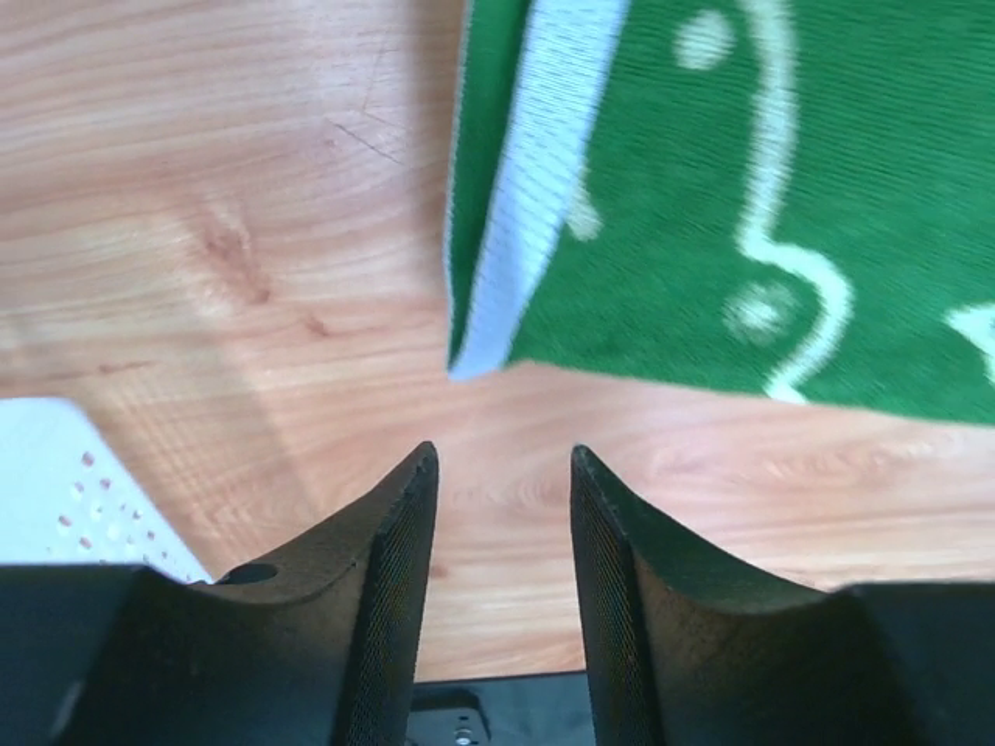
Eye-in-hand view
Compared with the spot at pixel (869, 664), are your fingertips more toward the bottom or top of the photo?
top
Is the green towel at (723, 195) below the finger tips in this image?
no
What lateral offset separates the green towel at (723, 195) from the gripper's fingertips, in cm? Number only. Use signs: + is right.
5.6
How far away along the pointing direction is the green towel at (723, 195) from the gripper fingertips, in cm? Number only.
5.4
